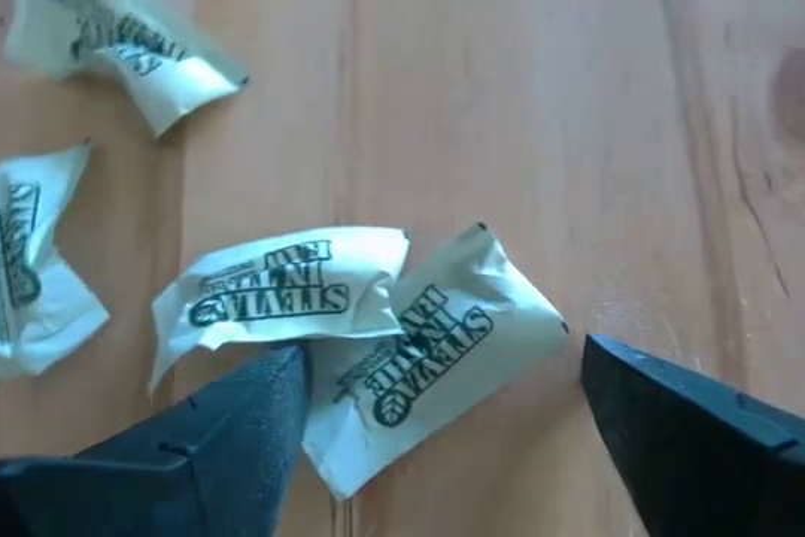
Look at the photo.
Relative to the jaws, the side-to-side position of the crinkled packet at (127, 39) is 0.076m left.
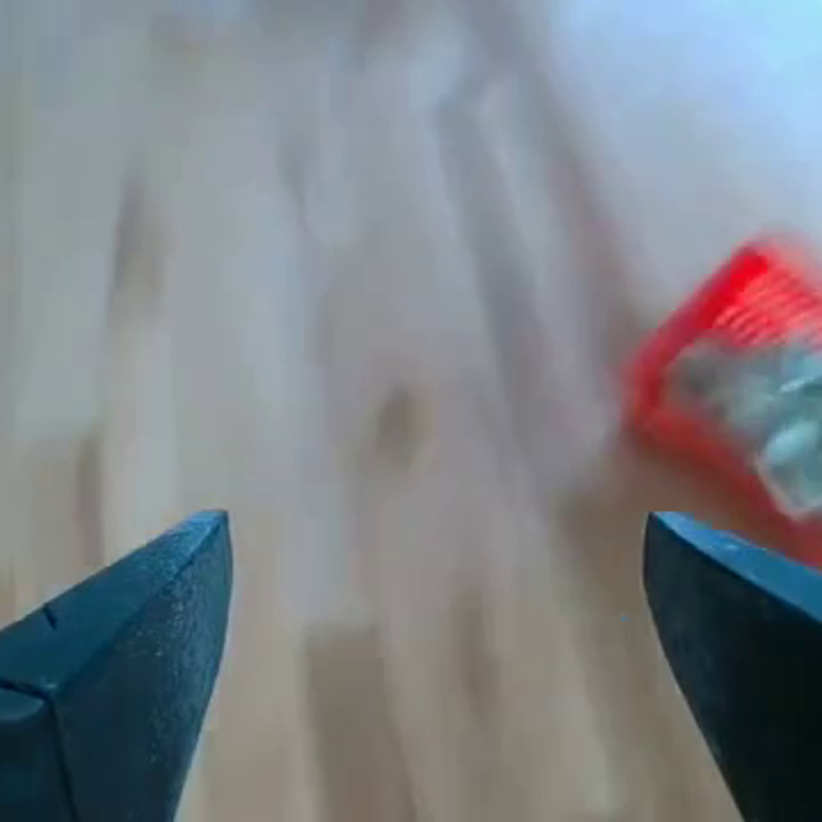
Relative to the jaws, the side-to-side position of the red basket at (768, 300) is 0.178m right.
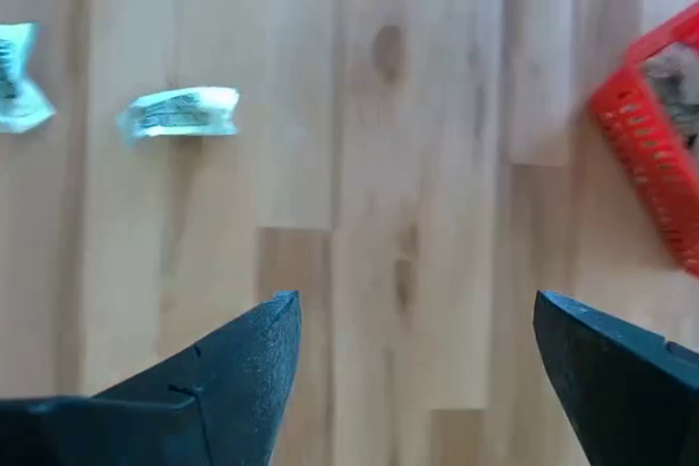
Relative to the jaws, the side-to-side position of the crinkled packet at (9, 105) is 0.190m left.
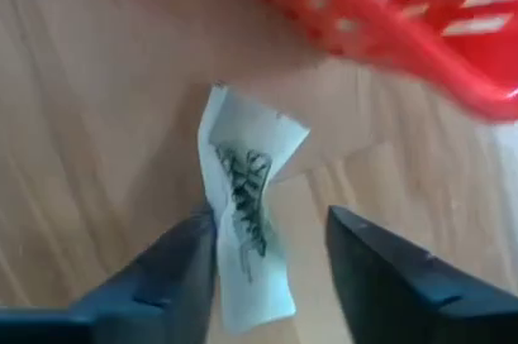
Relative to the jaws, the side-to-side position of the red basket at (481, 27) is 0.035m right.
